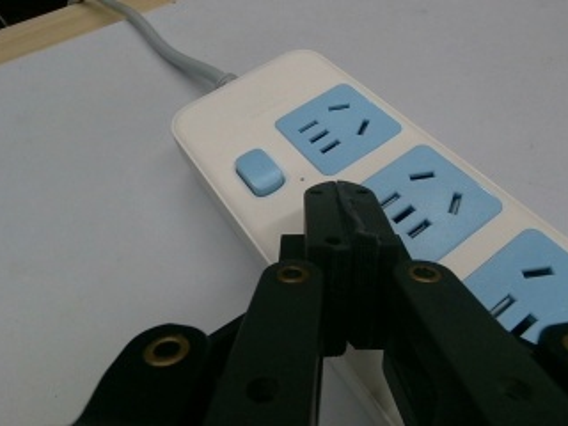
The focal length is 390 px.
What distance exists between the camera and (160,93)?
20.6 cm

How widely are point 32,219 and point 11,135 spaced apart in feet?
0.204

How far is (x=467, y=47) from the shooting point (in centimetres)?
19.0

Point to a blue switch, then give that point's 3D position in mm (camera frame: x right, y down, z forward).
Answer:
(260, 173), at (-8, -13, 127)

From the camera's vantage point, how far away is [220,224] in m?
0.155

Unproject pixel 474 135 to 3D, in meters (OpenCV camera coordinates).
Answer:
(0.082, -0.033, 0.159)

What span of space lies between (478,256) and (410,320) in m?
0.048

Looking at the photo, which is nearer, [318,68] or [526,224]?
[526,224]

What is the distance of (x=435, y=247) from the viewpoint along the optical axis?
0.341ft

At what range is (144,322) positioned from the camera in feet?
0.453

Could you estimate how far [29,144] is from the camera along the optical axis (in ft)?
0.656

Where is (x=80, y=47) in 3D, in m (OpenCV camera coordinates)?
(-0.124, -0.101, 0.243)

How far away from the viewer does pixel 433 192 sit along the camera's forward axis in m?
0.113

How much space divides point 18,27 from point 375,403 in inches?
14.70

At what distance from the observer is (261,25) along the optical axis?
0.227 metres

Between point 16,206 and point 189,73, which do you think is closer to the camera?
point 16,206

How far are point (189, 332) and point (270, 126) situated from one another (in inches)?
3.68

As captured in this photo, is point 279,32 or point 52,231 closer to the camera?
point 52,231
